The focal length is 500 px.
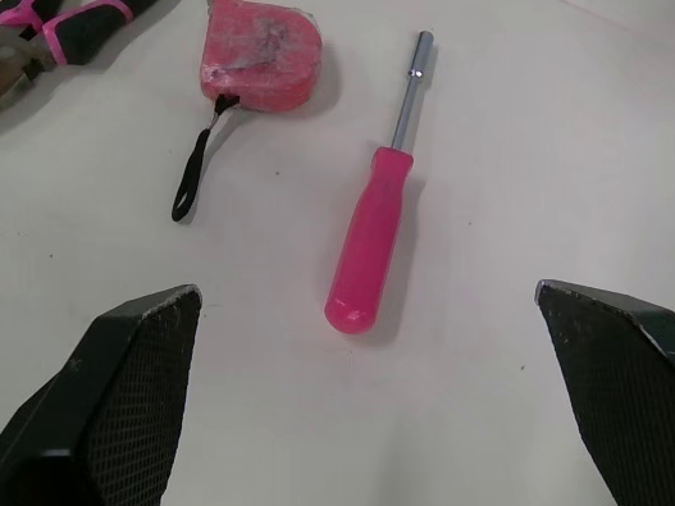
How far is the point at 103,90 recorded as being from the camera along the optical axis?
226 mm

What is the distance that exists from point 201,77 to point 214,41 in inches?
0.82

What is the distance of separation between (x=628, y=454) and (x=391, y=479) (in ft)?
0.369

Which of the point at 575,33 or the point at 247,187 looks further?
the point at 575,33

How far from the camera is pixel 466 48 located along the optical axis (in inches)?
10.45

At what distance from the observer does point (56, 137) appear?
0.213 metres

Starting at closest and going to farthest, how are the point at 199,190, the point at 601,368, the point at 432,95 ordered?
the point at 601,368 < the point at 199,190 < the point at 432,95

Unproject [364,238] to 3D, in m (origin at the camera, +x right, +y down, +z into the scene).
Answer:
(0.011, -0.005, 0.193)

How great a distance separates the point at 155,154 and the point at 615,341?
0.635 feet

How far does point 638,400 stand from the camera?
0.070 meters

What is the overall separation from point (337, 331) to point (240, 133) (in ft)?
0.329

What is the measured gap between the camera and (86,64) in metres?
0.230

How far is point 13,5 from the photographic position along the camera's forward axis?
0.227 metres

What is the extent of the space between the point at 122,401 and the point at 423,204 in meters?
0.176

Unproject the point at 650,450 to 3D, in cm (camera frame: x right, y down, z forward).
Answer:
(4.3, 2.7, 6.8)

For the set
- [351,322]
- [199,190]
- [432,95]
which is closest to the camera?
[351,322]

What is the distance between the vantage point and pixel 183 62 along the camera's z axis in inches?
9.38

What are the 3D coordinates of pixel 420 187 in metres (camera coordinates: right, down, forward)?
(0.037, -0.029, 0.225)

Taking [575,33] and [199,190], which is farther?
[575,33]

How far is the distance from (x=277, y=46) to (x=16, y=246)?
14.1 cm

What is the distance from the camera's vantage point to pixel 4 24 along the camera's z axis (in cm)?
21.9

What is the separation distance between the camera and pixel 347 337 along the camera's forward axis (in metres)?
0.192

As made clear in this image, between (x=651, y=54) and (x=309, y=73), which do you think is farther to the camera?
(x=651, y=54)
